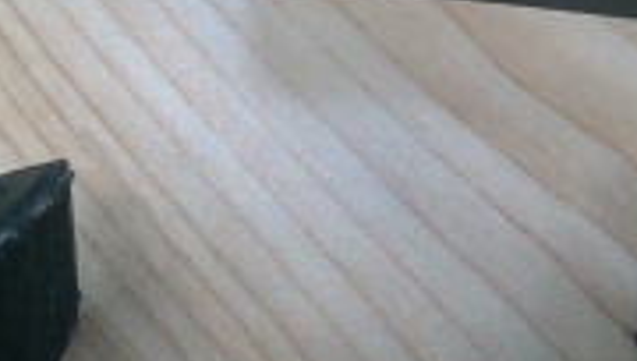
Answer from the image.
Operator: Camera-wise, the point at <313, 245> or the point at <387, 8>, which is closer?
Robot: point at <313, 245>
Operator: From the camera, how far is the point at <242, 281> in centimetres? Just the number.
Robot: 10.5
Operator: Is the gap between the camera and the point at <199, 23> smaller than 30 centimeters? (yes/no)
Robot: Yes
